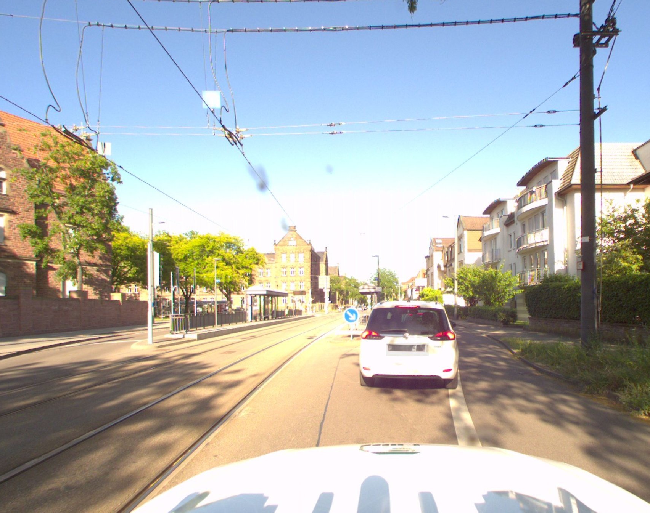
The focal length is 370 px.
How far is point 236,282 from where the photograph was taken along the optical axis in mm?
55643

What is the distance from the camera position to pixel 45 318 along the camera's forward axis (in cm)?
2460

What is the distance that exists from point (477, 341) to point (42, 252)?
120 ft

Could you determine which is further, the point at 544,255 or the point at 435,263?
the point at 435,263

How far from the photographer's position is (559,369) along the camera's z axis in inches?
279

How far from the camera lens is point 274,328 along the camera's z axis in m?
27.2

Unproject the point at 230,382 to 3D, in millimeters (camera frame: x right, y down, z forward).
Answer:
(-1862, 2563, 7719)

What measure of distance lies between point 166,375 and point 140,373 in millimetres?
1053

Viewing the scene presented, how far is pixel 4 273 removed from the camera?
36046 mm

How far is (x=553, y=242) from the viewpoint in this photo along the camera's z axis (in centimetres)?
2301

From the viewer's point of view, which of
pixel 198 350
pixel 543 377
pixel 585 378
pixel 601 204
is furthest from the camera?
pixel 198 350

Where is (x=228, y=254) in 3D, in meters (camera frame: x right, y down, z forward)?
(-13.42, 0.06, 57.44)

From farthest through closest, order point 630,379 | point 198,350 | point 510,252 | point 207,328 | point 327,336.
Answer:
point 510,252
point 207,328
point 327,336
point 198,350
point 630,379

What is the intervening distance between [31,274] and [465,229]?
4583 cm

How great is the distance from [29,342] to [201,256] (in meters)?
40.3

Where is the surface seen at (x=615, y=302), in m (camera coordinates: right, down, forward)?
(9.56, 1.43, 10.70)

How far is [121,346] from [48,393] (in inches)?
350

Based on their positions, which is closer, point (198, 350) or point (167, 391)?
point (167, 391)

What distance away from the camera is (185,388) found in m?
7.54

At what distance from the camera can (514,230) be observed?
31149 mm

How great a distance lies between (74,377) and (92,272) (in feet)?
119

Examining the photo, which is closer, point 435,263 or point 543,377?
point 543,377

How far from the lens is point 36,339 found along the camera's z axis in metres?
20.7
